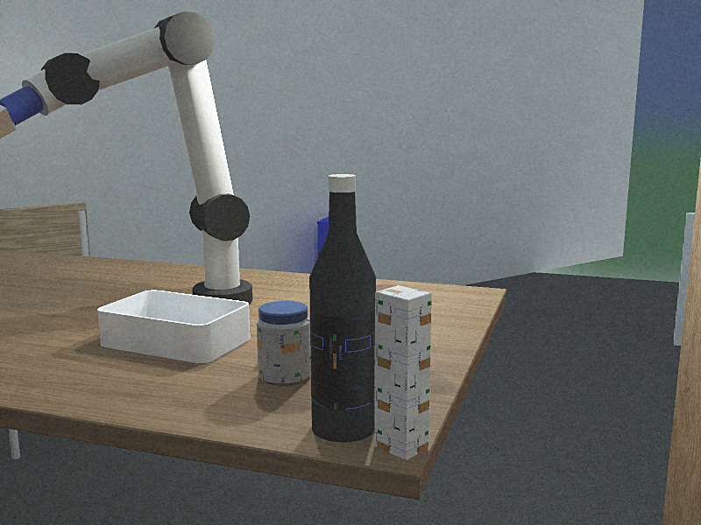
what is distance between the bottle at 343,325 and the jar at 283,343
=> 0.196m
what is distance between the bin at 174,333 and the box at 402,370
=> 0.447m
what is distance between the spot at 684,500 and the spot at 258,453
=> 0.816m
what is distance between the spot at 140,278 and the spot at 390,521
=> 1.138m
what is distance between the spot at 152,311 and the spot at 392,434
=> 0.617m
How far into the scene is the bin at 174,333, counting from the camera?
=> 1.073m
depth check: the bottle at 343,325 vs the jar at 283,343, which is farther
=> the jar
